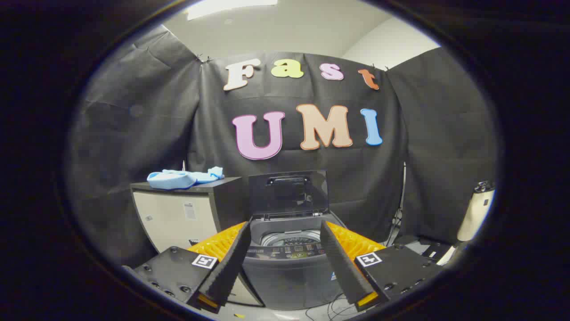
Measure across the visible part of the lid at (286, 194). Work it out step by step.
True span ≈ 33.3 cm
Edge pixels: (249, 196), (327, 192)
Span in the image = √((327 - 249)² + (196 - 192)²) = 78 px
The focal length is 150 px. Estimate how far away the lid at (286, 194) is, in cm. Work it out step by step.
Depth = focal length · true span / span in the image = 150 · 33.3 / 78 = 64.0 cm
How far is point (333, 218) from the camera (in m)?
0.521
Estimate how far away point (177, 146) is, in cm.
60.9
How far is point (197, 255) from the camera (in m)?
0.061
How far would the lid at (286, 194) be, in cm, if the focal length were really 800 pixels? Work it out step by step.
Depth = focal length · true span / span in the image = 800 · 33.3 / 78 = 341.5 cm
